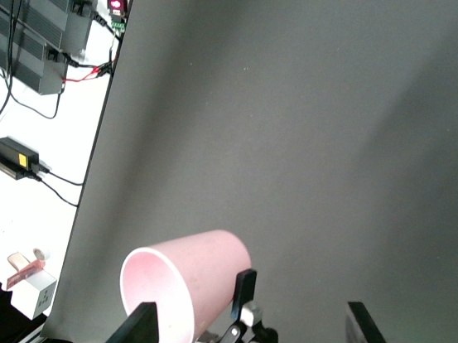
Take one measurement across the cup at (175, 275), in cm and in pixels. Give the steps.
Physical size ≈ 8.2 cm
Edges: (144, 247), (219, 315)
Size in pixels = √((219 - 144)² + (315 - 247)²) = 101 px
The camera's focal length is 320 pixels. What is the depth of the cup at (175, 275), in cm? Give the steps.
Distance from the camera = focal length × physical size / size in pixels = 320 × 8.2 / 101 = 26.0 cm
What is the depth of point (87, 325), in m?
1.03
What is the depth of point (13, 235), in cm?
97.1
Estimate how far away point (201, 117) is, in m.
0.62
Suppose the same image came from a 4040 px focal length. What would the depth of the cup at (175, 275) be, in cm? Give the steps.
Distance from the camera = focal length × physical size / size in pixels = 4040 × 8.2 / 101 = 328.0 cm
